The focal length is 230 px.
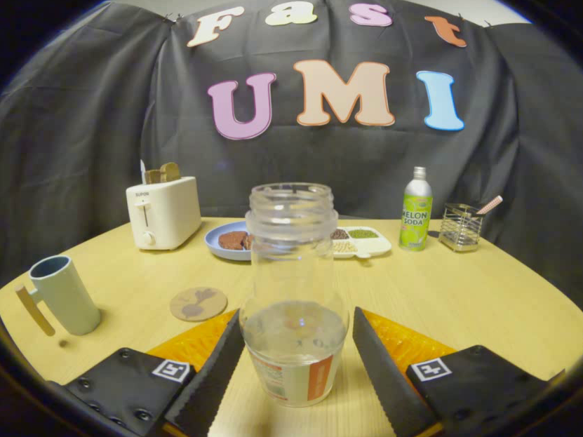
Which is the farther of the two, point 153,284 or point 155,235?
point 155,235

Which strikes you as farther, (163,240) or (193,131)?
(193,131)

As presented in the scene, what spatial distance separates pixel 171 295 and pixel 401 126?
856mm

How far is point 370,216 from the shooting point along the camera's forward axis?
2.707 ft

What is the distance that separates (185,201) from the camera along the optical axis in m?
0.550

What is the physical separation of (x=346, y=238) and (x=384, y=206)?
38.2 centimetres

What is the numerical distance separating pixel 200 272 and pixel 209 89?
0.866m

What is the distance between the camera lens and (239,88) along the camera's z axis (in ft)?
2.516

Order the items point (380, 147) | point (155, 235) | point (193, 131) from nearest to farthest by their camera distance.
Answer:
point (155, 235)
point (380, 147)
point (193, 131)

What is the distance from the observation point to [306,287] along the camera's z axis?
0.100m

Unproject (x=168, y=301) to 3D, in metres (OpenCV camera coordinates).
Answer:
(-0.192, 0.143, 0.296)

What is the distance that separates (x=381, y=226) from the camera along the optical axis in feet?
2.032

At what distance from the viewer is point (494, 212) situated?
24.57 inches

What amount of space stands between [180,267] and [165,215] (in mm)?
142

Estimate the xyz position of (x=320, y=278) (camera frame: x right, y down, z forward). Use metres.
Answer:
(0.013, 0.032, 0.102)

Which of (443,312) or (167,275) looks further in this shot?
(167,275)

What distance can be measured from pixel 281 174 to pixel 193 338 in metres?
0.803

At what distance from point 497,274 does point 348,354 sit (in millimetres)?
355

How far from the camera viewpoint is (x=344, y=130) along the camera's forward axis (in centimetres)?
74.1

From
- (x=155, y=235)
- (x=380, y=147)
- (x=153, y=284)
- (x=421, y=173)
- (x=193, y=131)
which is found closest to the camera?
(x=153, y=284)

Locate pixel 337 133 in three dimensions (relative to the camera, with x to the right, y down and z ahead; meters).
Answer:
(0.157, -0.347, 0.752)

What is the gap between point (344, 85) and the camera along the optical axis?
0.678 metres

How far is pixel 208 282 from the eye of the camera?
1.179 ft
